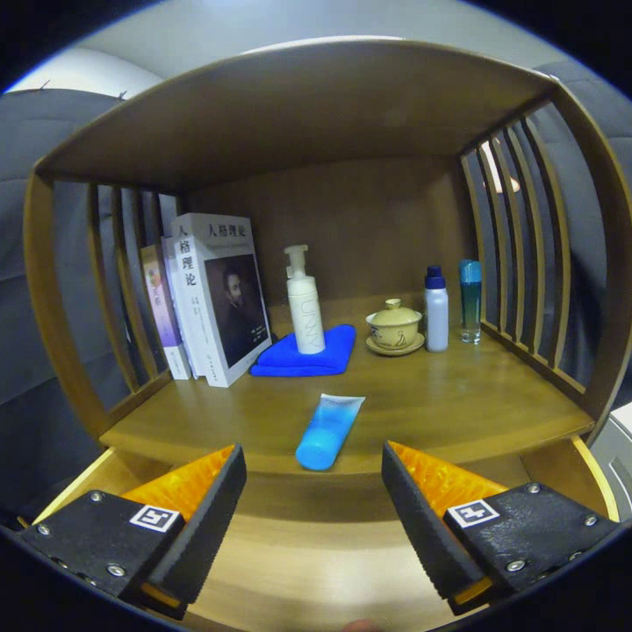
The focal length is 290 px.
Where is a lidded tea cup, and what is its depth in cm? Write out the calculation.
Location: (394, 329)
Edge pixels: (369, 327), (419, 327)
Span in pixels = 419 - 369 = 50 px
Actual span ≈ 7.1 cm
Depth = focal length · actual span / span in pixels = 290 · 7.1 / 50 = 41.2 cm
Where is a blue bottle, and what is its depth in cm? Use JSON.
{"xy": [470, 300], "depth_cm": 37.7}
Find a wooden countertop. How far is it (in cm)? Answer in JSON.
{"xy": [441, 404], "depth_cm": 25.7}
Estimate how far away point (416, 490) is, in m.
0.09
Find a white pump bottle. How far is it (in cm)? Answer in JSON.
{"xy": [305, 303], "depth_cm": 41.1}
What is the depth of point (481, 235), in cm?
38.4
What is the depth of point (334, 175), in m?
0.43
